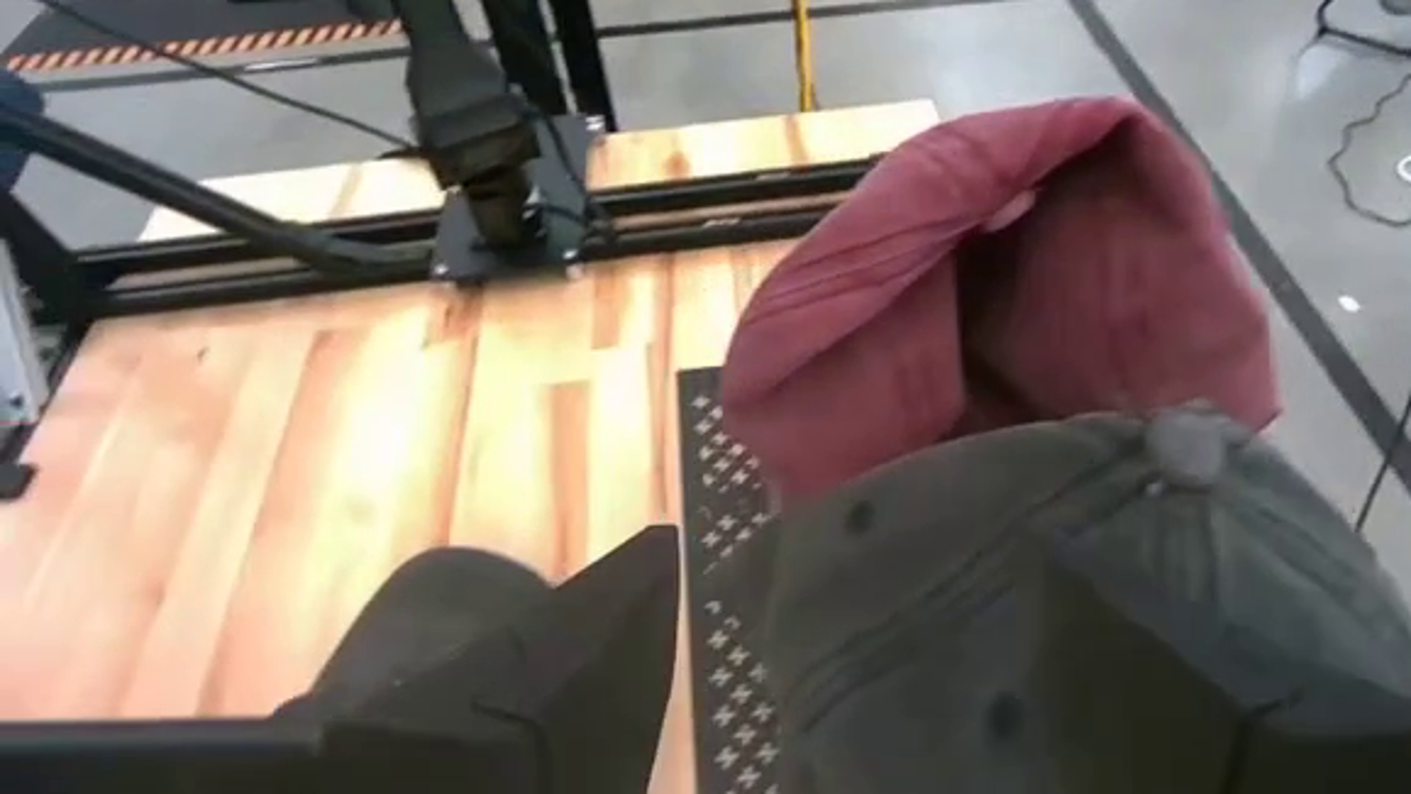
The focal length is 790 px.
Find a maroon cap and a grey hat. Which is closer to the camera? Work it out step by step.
Maroon cap: pixel (1016, 289), depth ≈ 24.5 cm
Grey hat: pixel (892, 614), depth ≈ 19.7 cm
Compare the depths: 19.7 < 24.5
Answer: grey hat
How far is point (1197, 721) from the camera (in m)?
0.067
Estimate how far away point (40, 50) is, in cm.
267.9
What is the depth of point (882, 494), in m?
0.203
